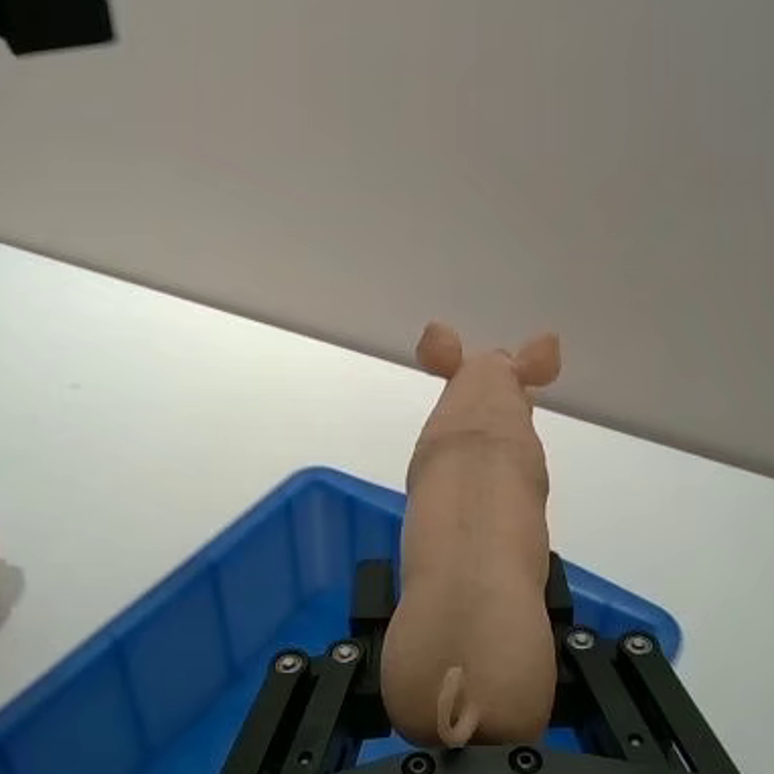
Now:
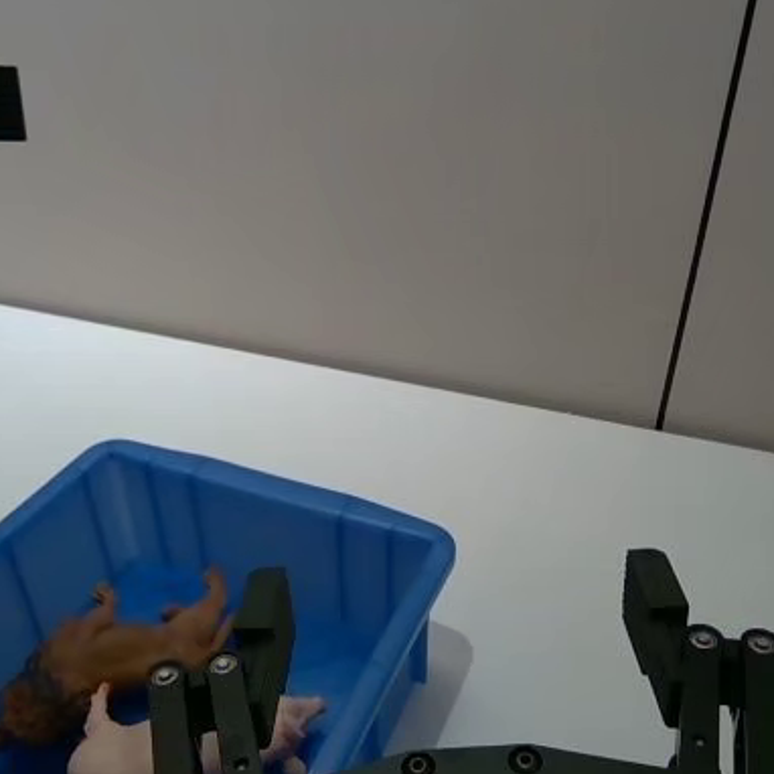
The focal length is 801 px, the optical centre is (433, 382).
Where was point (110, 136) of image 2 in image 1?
[329, 151]
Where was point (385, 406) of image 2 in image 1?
[581, 451]
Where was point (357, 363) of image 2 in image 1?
[552, 400]
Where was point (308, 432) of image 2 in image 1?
hidden
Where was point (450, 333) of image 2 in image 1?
[659, 380]
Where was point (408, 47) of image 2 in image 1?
[654, 75]
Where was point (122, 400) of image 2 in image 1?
[314, 414]
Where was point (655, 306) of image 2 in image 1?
out of view
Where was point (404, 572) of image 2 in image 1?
hidden
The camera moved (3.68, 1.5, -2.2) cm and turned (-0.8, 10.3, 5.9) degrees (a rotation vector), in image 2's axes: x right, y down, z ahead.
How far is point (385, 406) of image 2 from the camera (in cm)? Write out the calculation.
Match in image 1: (581, 451)
Lens distortion: small
With the camera's turn undone = (581, 451) rotated by (0.8, -10.3, -5.9) degrees = (441, 431)
Parallax in x = 441 - 385 = 56 px
Pixels from centre = 441 - 433 = 8 px
Depth = (focal length × move right - pixels from centre × move ahead) / parallax = (801 × 3.68 - 8 × (-2.2)) / 56 = (2947.68 - (-17.6)) / 56 = 2965.28 / 56 = 53.0 cm
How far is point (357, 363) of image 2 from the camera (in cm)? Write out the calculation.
Match in image 1: (552, 400)
Lens distortion: small
With the camera's turn undone = (552, 400) rotated by (0.8, -10.3, -5.9) degrees = (408, 384)
Parallax in x = 408 - 357 = 51 px
Pixels from centre = 408 - 433 = -25 px
Depth = (focal length × move right - pixels from centre × move ahead) / parallax = (801 × 3.68 - (-25) × (-2.2)) / 51 = (2947.68 - 55) / 51 = 2892.68 / 51 = 56.7 cm
